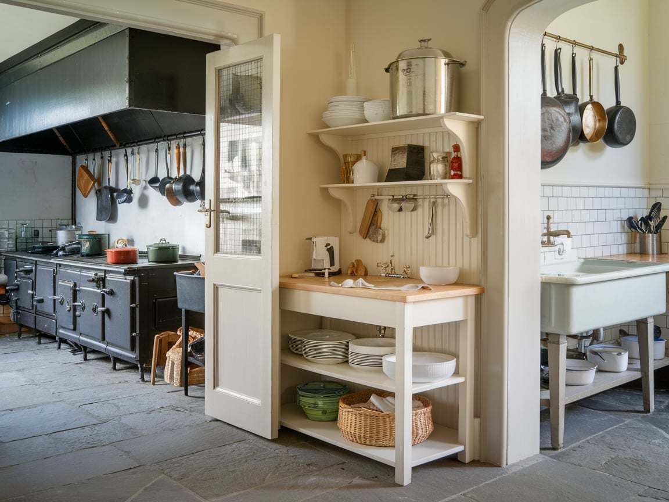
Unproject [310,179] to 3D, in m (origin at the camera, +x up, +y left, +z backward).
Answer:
(0.44, 0.15, -4.07)

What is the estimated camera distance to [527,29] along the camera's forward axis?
3340 millimetres

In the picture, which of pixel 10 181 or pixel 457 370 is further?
pixel 10 181

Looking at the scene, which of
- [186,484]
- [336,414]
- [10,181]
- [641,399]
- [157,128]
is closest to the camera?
[186,484]

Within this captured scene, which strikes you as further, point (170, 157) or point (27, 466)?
point (170, 157)

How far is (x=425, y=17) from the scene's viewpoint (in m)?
3.72

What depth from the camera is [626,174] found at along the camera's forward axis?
17.0 ft

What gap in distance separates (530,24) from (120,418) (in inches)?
130

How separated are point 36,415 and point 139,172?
306 cm

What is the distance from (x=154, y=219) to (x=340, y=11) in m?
3.21

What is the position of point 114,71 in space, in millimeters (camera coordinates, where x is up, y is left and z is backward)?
(1368, 1678, -4984)

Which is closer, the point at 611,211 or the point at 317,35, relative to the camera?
the point at 317,35

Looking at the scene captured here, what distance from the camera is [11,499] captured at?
114 inches

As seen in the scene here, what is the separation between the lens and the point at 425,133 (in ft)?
12.2

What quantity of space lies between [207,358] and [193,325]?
1.46m

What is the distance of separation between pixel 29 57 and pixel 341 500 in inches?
217

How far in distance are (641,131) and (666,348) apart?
175 centimetres

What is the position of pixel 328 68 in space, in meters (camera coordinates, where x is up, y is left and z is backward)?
(1.15, 0.03, -4.14)

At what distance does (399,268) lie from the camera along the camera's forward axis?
12.9ft

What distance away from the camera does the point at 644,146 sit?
530 cm

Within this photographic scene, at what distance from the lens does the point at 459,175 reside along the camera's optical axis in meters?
3.41

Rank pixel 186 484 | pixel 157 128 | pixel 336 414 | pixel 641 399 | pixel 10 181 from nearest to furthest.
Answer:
pixel 186 484
pixel 336 414
pixel 641 399
pixel 157 128
pixel 10 181

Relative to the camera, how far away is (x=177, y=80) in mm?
4992
